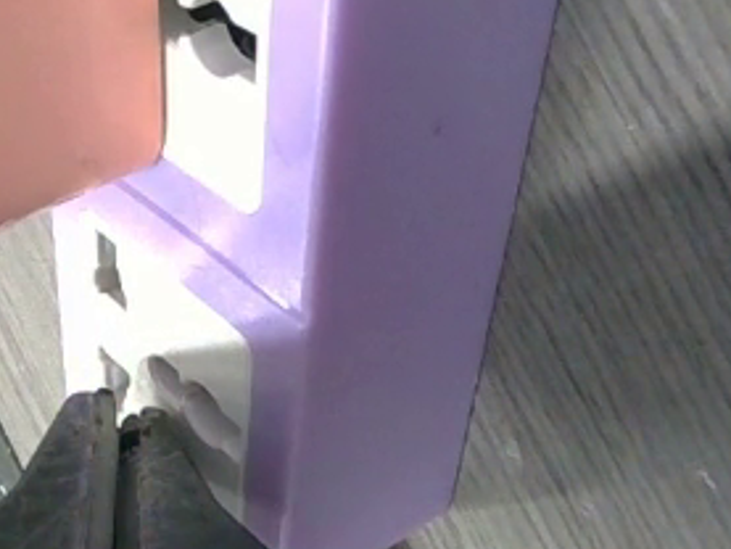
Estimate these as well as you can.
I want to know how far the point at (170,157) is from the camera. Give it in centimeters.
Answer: About 11.9 centimeters.
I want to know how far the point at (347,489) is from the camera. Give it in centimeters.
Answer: About 13.7 centimeters.
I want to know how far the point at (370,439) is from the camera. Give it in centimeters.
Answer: About 13.5 centimeters.
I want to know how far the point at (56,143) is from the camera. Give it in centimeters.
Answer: About 10.9 centimeters.
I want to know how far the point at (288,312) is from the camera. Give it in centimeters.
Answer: About 11.6 centimeters.
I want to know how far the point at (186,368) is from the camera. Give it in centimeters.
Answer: About 13.3 centimeters.
